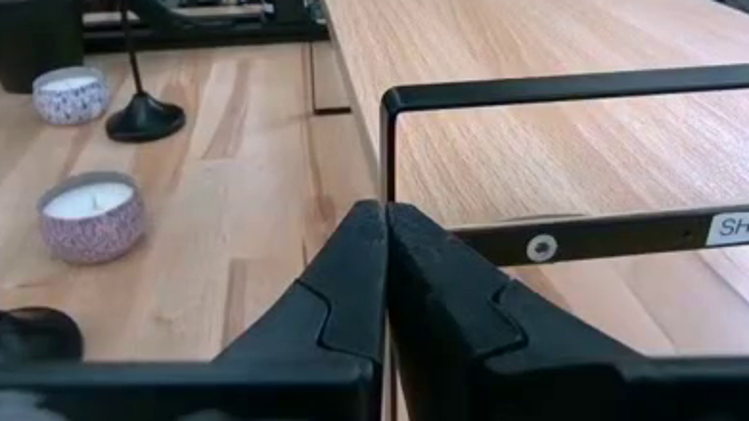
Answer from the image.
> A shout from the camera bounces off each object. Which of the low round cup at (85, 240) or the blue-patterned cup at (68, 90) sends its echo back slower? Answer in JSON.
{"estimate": "the blue-patterned cup"}
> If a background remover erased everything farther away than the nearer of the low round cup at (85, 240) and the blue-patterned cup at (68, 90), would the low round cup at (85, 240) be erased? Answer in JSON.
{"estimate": "no"}
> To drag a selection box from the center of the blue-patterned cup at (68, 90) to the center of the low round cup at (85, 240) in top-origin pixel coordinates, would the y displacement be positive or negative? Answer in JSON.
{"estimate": "positive"}
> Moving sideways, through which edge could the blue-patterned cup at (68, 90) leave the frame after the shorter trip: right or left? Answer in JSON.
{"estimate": "left"}
